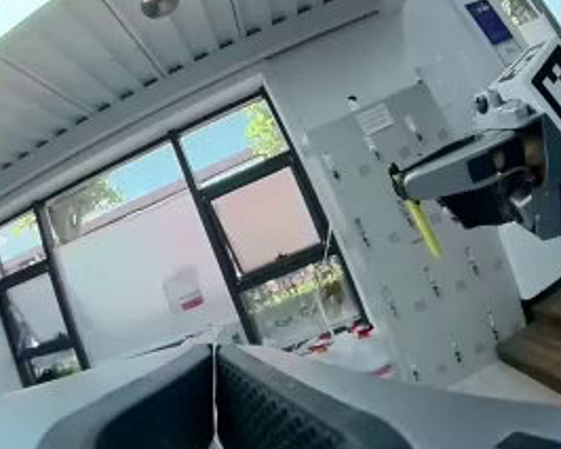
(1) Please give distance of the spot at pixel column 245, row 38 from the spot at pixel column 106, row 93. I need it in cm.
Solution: Roughly 157.2 centimeters.
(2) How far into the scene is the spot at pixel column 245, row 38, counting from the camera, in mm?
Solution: Looks like 2989 millimeters.
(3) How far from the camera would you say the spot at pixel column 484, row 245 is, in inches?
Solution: It's about 98.0 inches away.
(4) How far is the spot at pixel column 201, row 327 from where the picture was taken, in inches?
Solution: Somewhere near 108.0 inches.
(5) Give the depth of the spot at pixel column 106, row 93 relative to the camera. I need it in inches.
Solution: It's 107.4 inches away.
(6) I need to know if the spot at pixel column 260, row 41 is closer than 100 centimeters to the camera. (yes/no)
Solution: no
